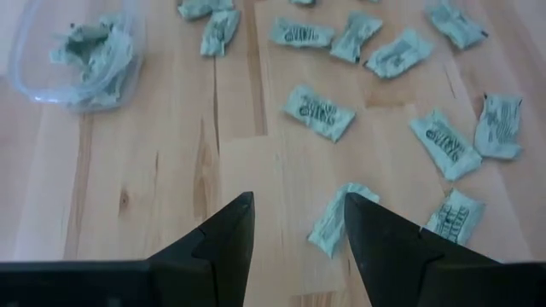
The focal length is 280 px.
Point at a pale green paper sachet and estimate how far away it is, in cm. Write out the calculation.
Location: (454, 153)
Opposite edges: (426, 115), (467, 172)
Apparent size = sqrt((467 - 426)^2 + (172 - 115)^2) = 70 px
Actual size ≈ 5.5 cm
Distance = focal length * actual size / apparent size = 280 * 5.5 / 70 = 22.0 cm
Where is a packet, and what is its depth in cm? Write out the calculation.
Location: (327, 118)
Opposite edges: (289, 97), (345, 127)
Apparent size = sqrt((345 - 289)^2 + (127 - 97)^2) = 64 px
Actual size ≈ 5.6 cm
Distance = focal length * actual size / apparent size = 280 * 5.6 / 64 = 24.5 cm
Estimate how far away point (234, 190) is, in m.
0.23
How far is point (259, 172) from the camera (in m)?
0.23
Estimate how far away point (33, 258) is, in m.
0.22
